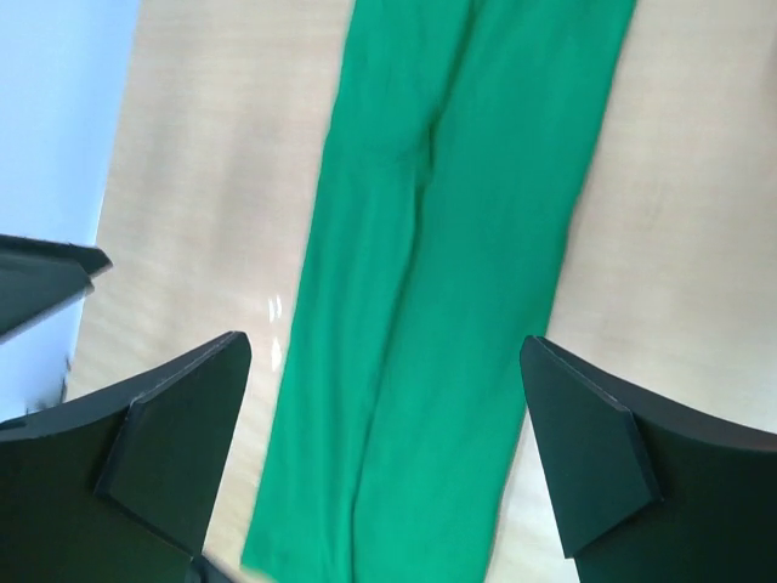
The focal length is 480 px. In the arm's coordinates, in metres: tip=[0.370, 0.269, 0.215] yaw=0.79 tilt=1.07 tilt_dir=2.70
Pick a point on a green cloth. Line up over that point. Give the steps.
Green cloth: pixel (470, 103)
Where the gripper would land: (539, 343)
Error right in the image ~ -0.042 m
Error up in the image ~ 0.174 m
Image right, in the arm's axes = (cos(yaw), sin(yaw)) = (cos(0.79), sin(0.79)) = (0.704, 0.710)
Image up, in the arm's axes = (-sin(yaw), cos(yaw)) = (-0.710, 0.704)
Move = error right * image right + error up * image up = -0.042 * (0.704, 0.710) + 0.174 * (-0.710, 0.704) = (-0.153, 0.093) m
Goal = tip + move = (0.370, 0.269) + (-0.153, 0.093) = (0.217, 0.362) m
Length of the move = sqrt((-0.153)**2 + 0.093**2) = 0.179 m
Already lined up (within 0.02 m)? 0.179 >= 0.02, so no
